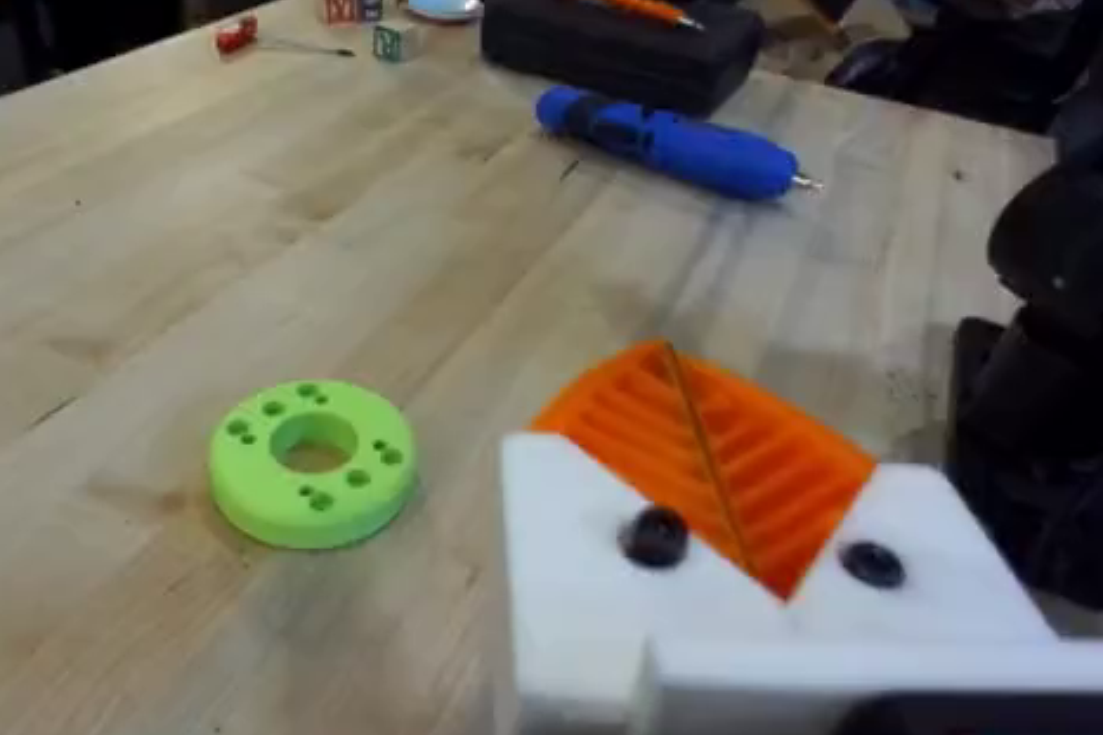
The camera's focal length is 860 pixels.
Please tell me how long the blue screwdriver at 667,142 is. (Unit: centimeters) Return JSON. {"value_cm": 23.0}
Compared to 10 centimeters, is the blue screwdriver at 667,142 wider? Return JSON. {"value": false}
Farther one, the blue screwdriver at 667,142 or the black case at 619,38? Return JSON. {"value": "black case"}
